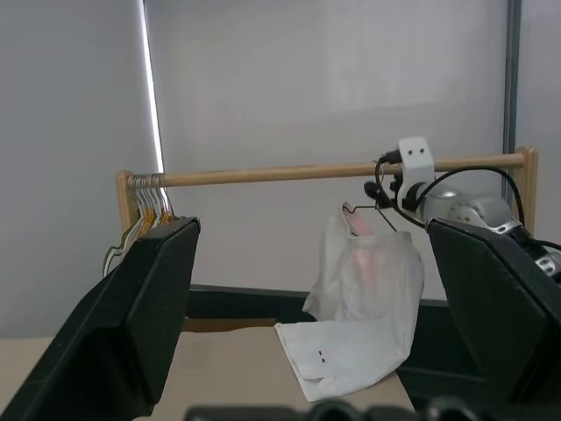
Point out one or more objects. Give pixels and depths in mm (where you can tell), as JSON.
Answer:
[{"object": "wooden rod", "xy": [263, 174], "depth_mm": 781}, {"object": "white shorts", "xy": [369, 299], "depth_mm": 648}, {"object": "thin wire hanger", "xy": [365, 207]}]

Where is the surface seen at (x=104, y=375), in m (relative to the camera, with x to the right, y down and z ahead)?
(-0.033, 0.031, 0.063)

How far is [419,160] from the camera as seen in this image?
0.450 meters

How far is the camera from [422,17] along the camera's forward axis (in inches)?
40.24

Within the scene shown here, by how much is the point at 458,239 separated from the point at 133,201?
765 millimetres

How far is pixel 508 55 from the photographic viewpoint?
0.972 m

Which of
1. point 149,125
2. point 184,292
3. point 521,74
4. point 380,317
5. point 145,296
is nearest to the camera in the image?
point 145,296

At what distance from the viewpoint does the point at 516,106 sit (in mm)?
990

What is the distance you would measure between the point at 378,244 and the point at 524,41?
80.2 cm

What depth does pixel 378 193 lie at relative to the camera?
0.530 meters

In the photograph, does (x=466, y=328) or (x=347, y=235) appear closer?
(x=466, y=328)

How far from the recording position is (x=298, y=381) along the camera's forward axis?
21.25 inches

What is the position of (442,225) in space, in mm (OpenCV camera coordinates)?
(47, 4, 101)

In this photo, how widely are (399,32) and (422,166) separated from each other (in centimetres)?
79.1

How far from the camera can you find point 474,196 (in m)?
0.383

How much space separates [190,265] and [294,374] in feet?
1.732

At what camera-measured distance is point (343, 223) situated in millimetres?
651

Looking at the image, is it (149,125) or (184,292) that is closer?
(184,292)
